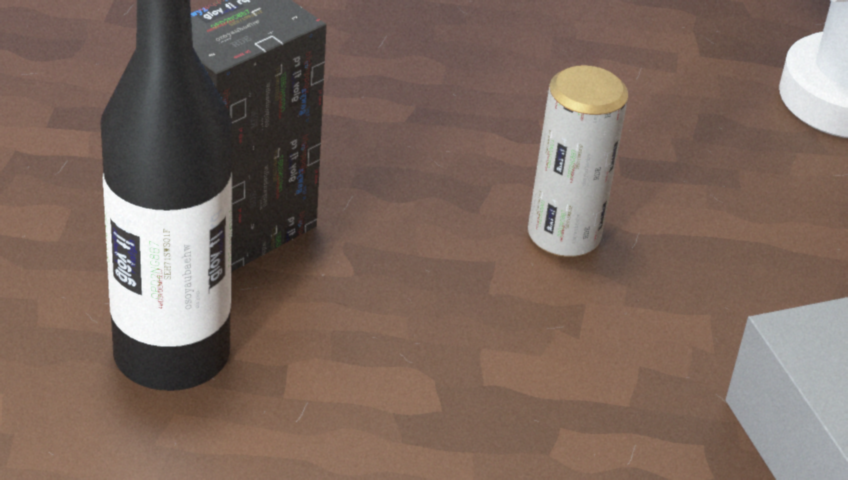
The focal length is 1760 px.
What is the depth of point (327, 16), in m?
1.452
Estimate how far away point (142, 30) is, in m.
0.971
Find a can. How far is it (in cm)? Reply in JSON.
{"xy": [577, 160], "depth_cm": 118.4}
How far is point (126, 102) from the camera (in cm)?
99.4
